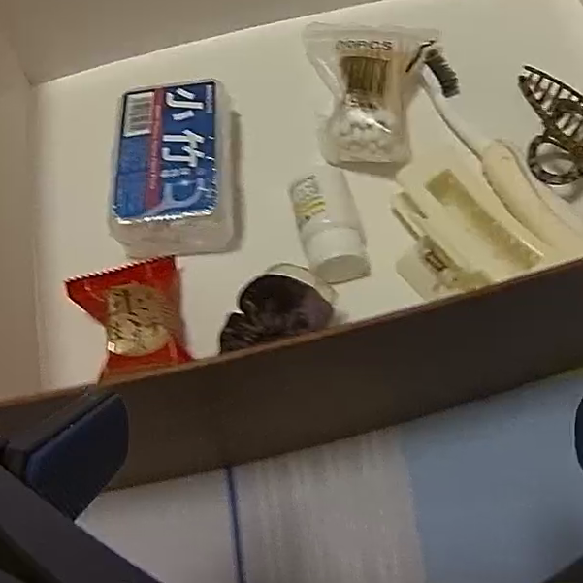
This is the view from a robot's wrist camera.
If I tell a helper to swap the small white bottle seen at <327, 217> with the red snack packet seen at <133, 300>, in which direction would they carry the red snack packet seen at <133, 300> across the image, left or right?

right

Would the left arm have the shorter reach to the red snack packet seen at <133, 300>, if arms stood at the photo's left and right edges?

yes

